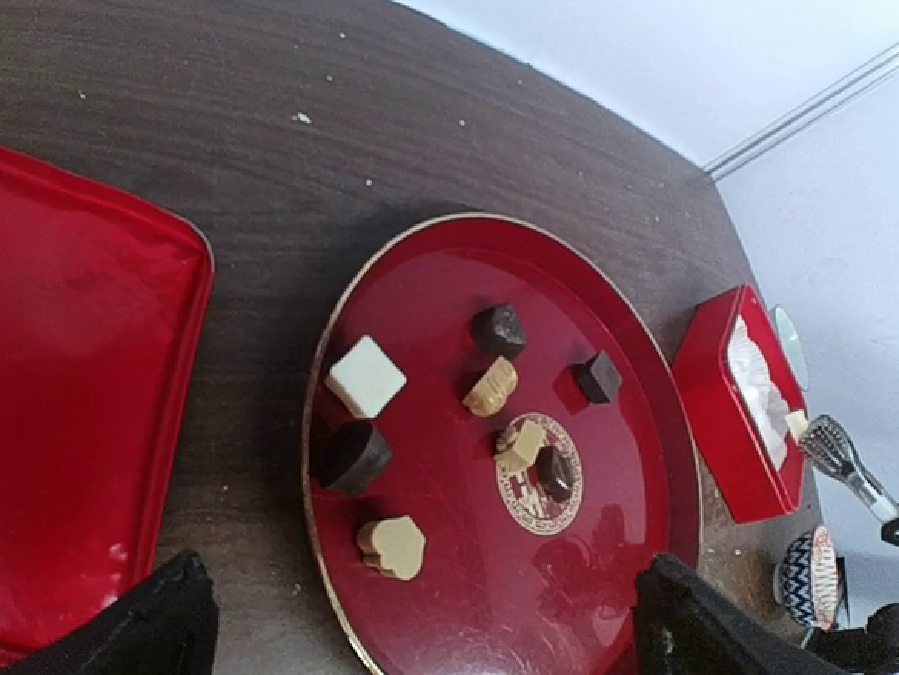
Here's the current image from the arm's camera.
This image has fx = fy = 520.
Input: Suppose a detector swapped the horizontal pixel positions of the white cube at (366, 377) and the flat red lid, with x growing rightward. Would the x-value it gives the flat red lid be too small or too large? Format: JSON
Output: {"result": "too large"}
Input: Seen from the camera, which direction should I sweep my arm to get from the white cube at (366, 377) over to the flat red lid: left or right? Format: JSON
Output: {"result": "left"}
